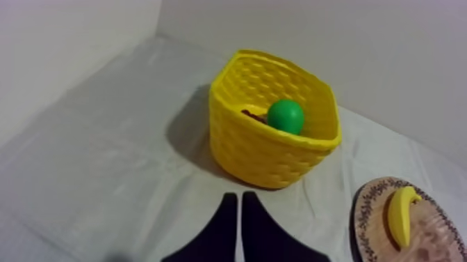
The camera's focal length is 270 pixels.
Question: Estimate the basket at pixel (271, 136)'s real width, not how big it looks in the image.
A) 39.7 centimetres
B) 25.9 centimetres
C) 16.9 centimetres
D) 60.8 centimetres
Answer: C)

